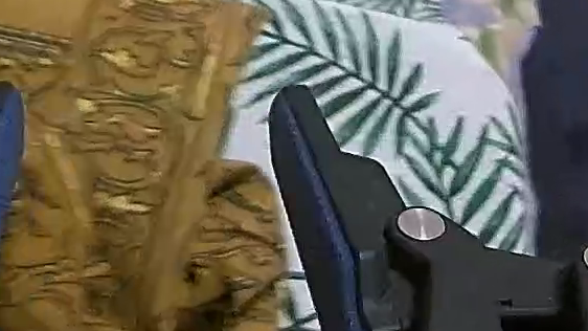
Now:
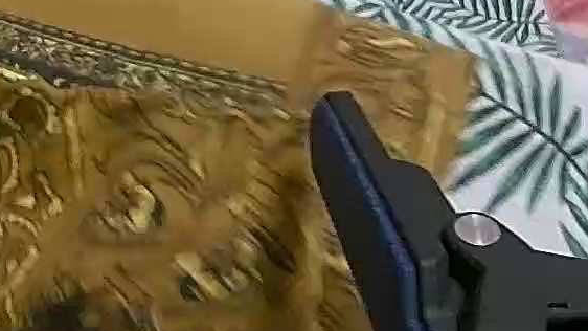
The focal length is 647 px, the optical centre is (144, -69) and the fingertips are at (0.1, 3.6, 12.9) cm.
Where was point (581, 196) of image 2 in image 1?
[420, 150]
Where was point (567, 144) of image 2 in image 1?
[405, 99]
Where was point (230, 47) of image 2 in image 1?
[22, 8]
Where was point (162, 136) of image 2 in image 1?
out of view
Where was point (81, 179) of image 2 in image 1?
out of view
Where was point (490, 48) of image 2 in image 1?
[322, 9]
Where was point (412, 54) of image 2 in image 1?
[192, 8]
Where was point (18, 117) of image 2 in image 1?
out of view
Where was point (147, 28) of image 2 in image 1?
out of view
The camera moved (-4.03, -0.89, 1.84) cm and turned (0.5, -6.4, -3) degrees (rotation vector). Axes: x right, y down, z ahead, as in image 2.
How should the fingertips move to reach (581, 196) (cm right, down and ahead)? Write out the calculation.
Same point in image 1: (420, 150)
Lens distortion: too large to triangulate
Depth ≈ 18.6 cm
Right of the camera ≈ 16.3 cm
Down from the camera ≈ 9.9 cm
From the fingertips = (right, down, depth) - fingertips = (16.3, 9.9, 18.6) - (0.1, 3.6, 12.9) = (16.2, 6.3, 5.7) cm
Would closing now pinch that exact spot? no
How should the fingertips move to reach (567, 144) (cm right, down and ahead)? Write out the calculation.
Same point in image 1: (405, 99)
Lens distortion: too large to triangulate
Depth ≈ 20.3 cm
Right of the camera ≈ 16.5 cm
Down from the camera ≈ 8.3 cm
From the fingertips = (right, down, depth) - fingertips = (16.5, 8.3, 20.3) - (0.1, 3.6, 12.9) = (16.4, 4.7, 7.4) cm
Would closing now pinch that exact spot? no
